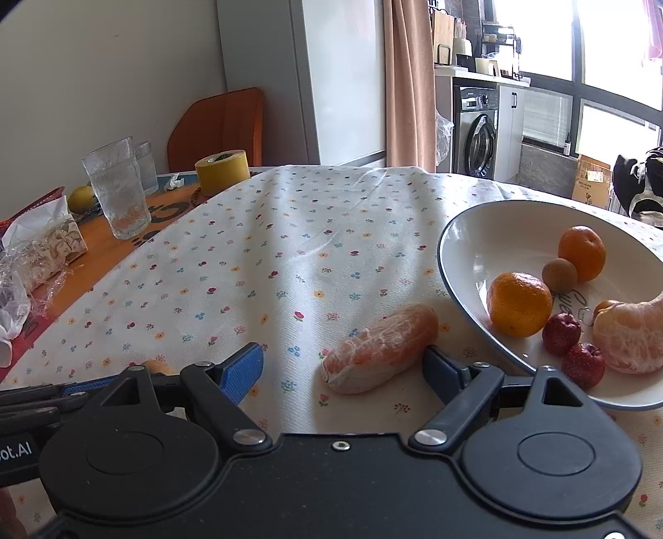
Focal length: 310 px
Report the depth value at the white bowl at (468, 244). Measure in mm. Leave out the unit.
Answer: 197
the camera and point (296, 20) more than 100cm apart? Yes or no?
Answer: No
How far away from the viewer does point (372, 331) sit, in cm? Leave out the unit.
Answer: 15.1
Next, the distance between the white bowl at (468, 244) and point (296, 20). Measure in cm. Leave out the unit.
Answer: 86.9
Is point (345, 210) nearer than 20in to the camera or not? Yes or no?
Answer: Yes
